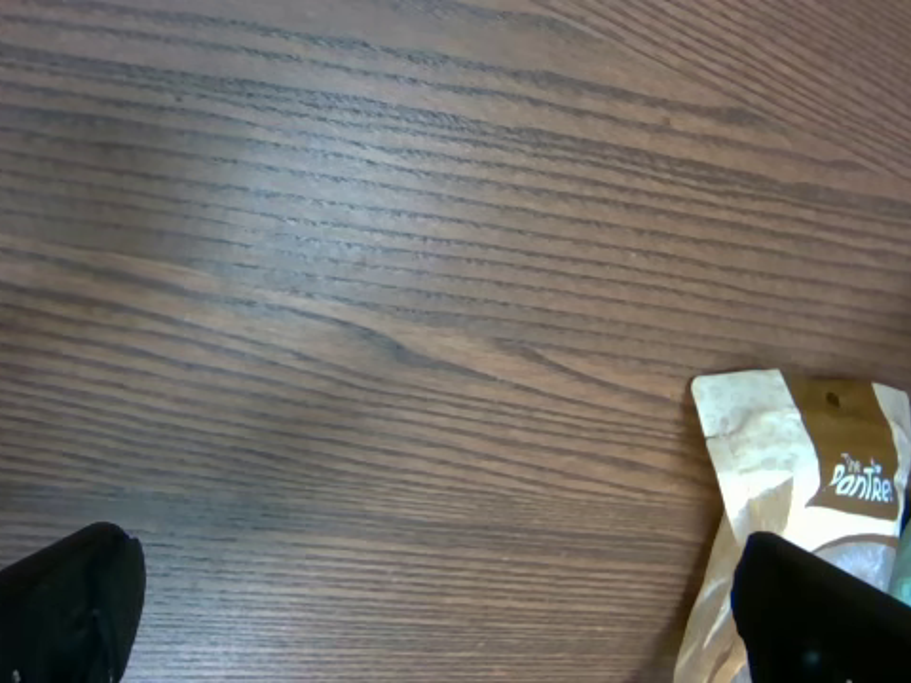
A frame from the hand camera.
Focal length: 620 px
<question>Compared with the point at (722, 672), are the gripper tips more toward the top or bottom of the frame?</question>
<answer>Top</answer>
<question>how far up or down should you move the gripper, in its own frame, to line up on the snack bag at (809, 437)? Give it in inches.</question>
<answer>Down 3.0in</answer>
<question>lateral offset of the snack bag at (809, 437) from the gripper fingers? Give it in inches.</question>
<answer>Right 6.3in</answer>
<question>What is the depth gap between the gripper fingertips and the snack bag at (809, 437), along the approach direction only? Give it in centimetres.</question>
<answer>14.4cm</answer>
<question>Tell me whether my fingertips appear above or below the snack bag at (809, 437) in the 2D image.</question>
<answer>Below</answer>
